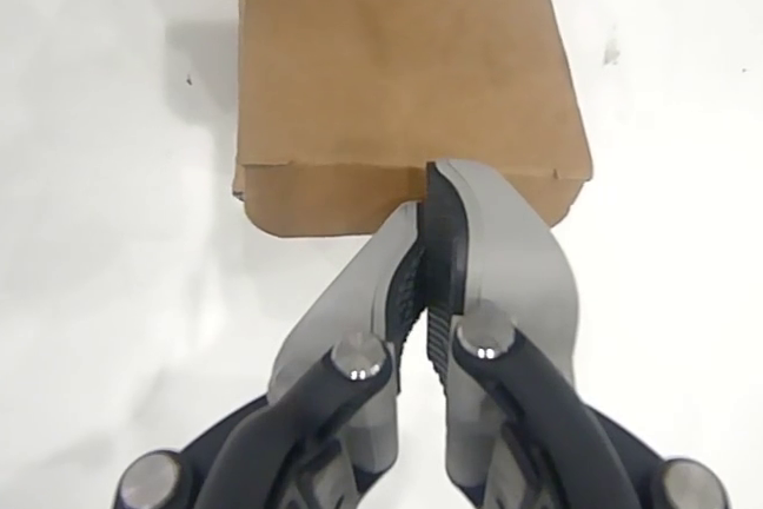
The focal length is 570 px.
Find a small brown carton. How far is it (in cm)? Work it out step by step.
Position in the image: (403, 48)
Endpoints: (238, 55), (568, 65)
Size in the image = √((568 − 238)² + (65 − 55)²) = 330 px
Physical size ≈ 7.7 cm
Distance from the camera = focal length × physical size / size in the image = 570 × 7.7 / 330 = 13.3 cm
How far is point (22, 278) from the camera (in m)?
0.204
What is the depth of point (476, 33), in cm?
13.5
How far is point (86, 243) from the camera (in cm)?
21.0
